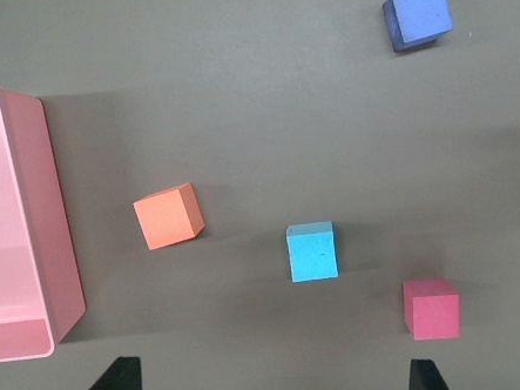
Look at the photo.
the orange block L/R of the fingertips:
left
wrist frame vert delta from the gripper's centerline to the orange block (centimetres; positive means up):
0.2
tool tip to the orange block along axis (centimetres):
39.2
